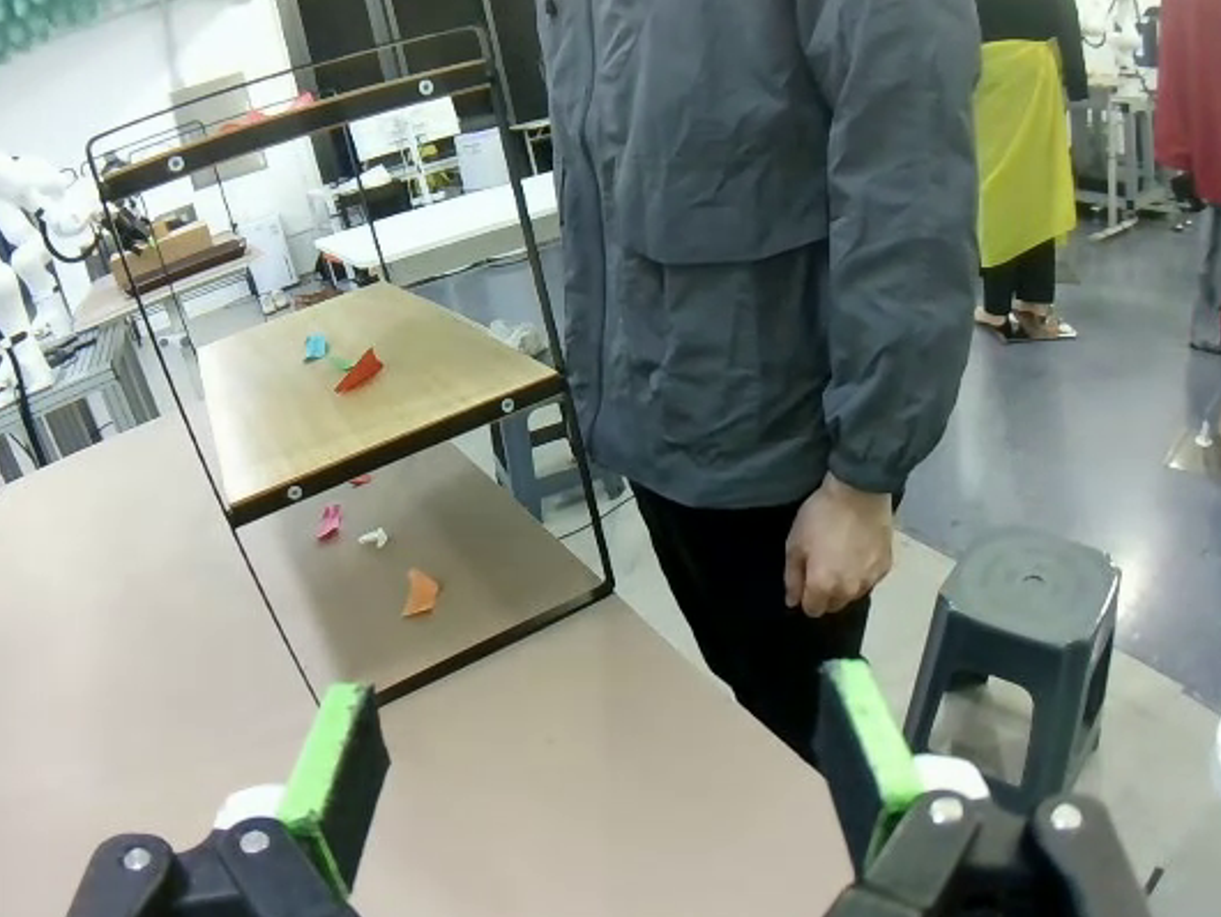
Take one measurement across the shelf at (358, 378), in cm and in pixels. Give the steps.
Physical size ~ 20.4 cm
Endpoints: (212, 431), (490, 331)
Size in the image = sqrt((490 - 212)**2 + (431 - 331)**2) = 295 px
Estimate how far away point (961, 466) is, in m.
2.050
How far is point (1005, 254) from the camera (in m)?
2.539
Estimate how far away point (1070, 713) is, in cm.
96.9
